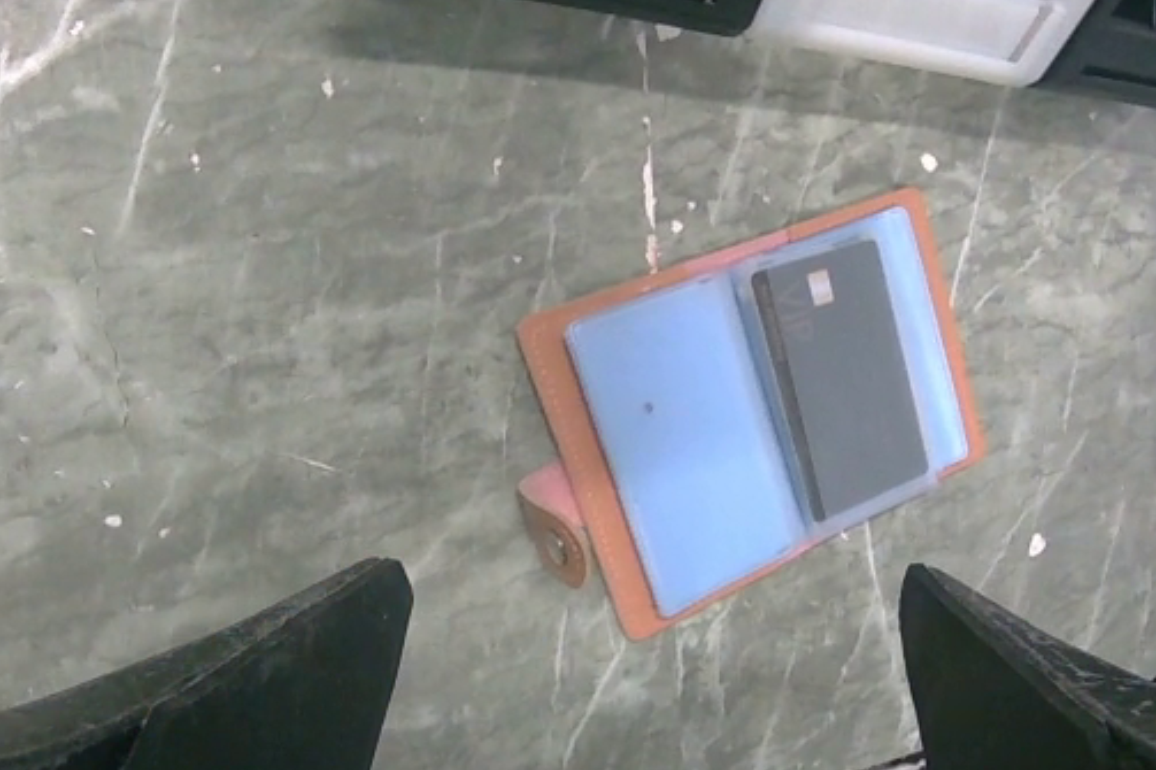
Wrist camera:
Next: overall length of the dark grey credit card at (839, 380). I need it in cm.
roughly 9 cm
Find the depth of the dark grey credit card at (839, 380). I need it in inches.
roughly 12 in
